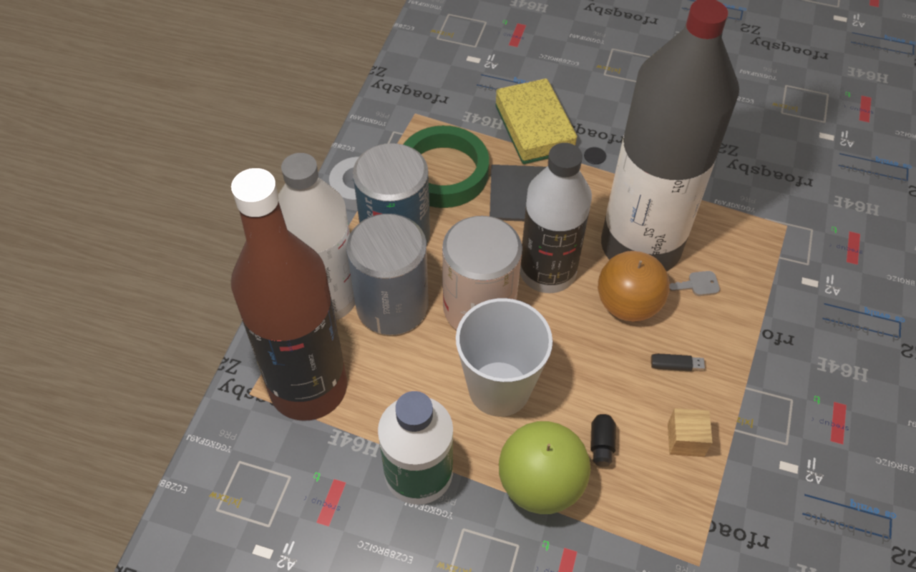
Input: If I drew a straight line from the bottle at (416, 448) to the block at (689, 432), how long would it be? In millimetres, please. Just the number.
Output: 258
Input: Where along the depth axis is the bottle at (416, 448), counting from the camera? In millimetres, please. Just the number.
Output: 752
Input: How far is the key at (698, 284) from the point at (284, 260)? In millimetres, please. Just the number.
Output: 464
